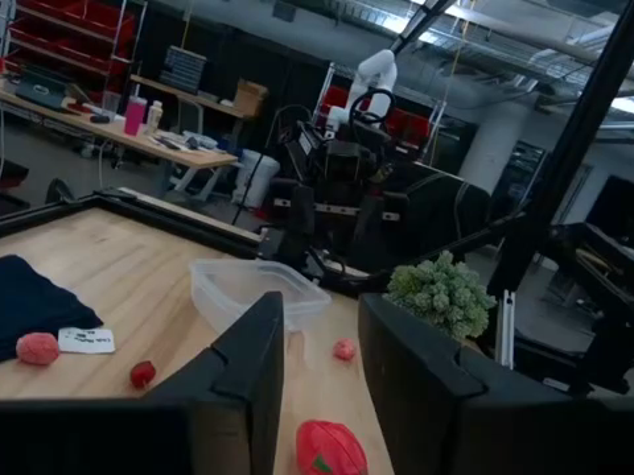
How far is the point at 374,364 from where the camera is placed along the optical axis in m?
0.093

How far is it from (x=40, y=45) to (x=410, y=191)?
206.2cm

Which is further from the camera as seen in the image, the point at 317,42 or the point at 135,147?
the point at 317,42

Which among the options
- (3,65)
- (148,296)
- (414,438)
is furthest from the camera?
(3,65)

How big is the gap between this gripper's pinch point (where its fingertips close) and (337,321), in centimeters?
56.2

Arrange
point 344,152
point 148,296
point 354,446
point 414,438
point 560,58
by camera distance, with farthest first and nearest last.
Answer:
1. point 560,58
2. point 344,152
3. point 148,296
4. point 354,446
5. point 414,438

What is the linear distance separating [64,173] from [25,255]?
11.009ft

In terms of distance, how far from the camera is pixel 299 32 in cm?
520.2

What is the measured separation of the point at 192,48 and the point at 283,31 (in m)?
1.156

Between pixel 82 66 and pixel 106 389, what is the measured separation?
7.628 ft

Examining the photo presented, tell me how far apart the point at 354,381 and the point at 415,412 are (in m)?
0.459

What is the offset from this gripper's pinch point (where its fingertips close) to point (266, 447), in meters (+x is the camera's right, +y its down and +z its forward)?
(-0.010, 0.016, -0.037)

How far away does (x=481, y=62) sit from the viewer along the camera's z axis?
5.253 metres

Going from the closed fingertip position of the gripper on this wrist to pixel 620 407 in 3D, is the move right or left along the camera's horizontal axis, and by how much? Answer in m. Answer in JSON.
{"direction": "right", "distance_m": 0.024}

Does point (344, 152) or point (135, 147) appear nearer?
point (344, 152)

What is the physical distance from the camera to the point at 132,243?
654 mm

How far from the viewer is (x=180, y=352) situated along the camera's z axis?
0.434 metres

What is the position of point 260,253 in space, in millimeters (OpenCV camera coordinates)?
(-103, 30, 771)

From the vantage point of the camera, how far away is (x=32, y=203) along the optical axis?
2.618 m

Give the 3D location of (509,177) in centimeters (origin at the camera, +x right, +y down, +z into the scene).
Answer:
(231.6, -72.7, 536.9)

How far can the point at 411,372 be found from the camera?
0.075m

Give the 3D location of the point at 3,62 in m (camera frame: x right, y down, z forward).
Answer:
(-1.900, -1.063, 2.433)

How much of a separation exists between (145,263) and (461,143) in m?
5.325

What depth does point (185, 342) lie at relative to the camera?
455mm

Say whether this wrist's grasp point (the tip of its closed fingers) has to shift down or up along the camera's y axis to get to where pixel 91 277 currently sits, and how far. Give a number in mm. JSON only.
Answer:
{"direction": "down", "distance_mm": 30}

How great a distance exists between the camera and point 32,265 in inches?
19.08

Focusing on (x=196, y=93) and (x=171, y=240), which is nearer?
(x=171, y=240)
